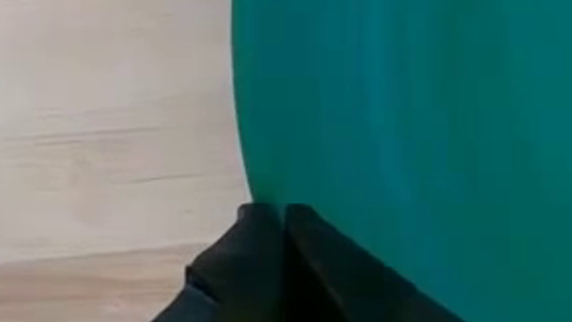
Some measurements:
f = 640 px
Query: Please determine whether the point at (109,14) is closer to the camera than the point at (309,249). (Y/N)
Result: N
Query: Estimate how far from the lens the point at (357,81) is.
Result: Its depth is about 0.119 meters.
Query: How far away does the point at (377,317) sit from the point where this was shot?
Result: Approximately 0.069 meters.
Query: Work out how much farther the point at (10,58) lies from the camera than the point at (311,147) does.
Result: Around 0.059 meters deeper.
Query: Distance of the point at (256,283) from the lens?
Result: Somewhere near 0.075 meters.
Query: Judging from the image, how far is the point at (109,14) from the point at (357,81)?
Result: Roughly 0.085 meters.
